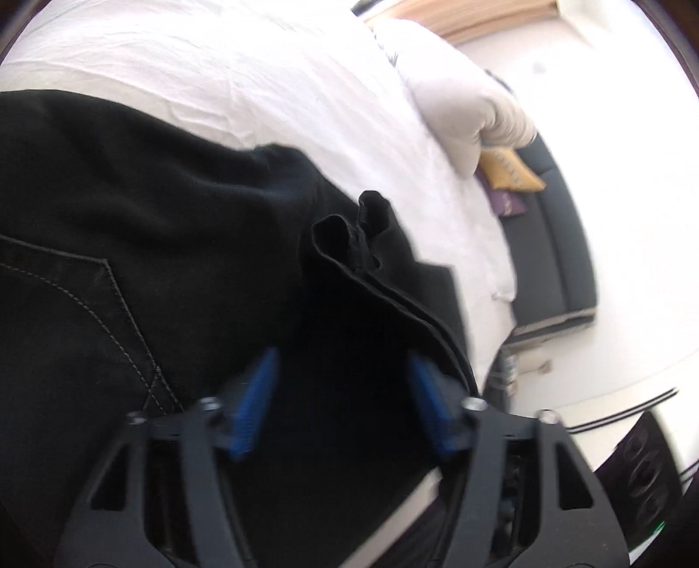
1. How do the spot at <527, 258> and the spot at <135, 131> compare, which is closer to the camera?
spot at <135, 131>
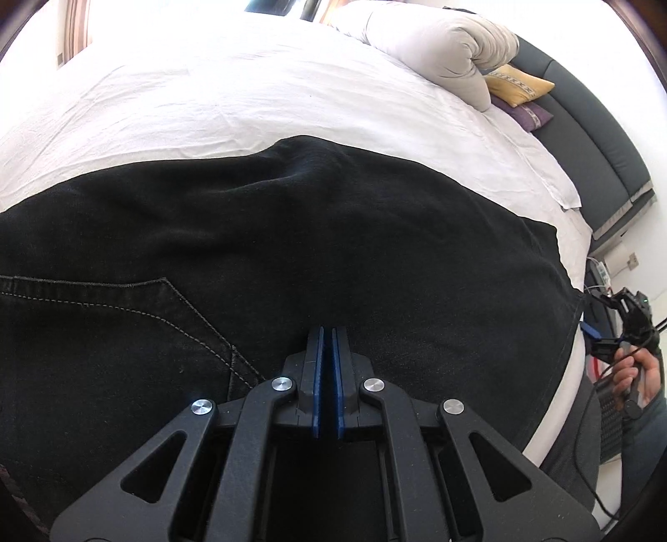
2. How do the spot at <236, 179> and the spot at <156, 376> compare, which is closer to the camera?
spot at <156, 376>
